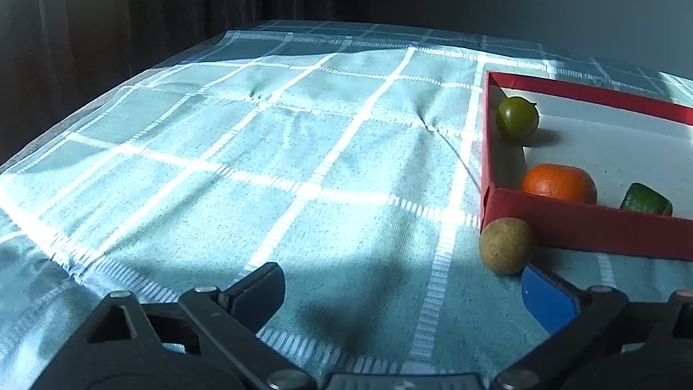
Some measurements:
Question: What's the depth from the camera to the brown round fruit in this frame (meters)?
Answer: That's 0.176m.

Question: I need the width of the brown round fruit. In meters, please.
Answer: Around 0.026m across.

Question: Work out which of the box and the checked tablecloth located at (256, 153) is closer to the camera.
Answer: The box, it seems.

